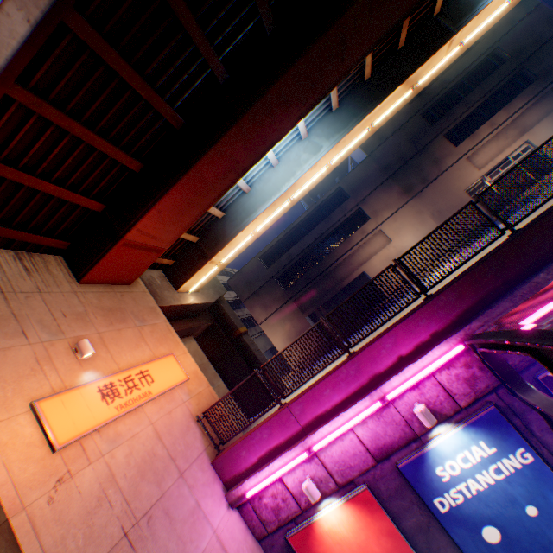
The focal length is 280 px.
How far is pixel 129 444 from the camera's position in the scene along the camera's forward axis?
21.5 ft

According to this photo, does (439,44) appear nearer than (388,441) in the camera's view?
No

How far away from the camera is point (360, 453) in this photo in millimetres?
6949

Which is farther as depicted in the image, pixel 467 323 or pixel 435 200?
pixel 435 200

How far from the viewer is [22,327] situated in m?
6.42

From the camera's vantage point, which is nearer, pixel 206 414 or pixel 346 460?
pixel 346 460

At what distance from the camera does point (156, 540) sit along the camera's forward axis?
5.68 m

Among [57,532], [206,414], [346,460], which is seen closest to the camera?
[57,532]

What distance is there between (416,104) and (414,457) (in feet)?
100

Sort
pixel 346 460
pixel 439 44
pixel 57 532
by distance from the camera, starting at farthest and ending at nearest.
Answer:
pixel 439 44
pixel 346 460
pixel 57 532

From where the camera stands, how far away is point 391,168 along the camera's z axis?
26.8 m

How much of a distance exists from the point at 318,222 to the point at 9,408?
1075 inches

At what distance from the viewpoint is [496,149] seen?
24.8 meters

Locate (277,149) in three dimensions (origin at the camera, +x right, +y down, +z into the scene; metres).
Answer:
(0.06, -5.77, 12.52)

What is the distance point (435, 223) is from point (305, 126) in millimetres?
18883

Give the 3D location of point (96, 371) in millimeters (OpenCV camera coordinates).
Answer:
(-4665, 2450, 7160)

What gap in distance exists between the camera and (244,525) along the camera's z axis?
296 inches

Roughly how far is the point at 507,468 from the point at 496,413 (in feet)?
3.85

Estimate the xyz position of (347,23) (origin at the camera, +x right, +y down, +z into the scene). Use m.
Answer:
(1.86, -6.58, 7.20)

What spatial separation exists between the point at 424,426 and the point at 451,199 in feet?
81.5

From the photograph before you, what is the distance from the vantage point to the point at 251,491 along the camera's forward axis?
7.34m

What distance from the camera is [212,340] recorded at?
1812cm

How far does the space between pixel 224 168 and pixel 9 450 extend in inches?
319
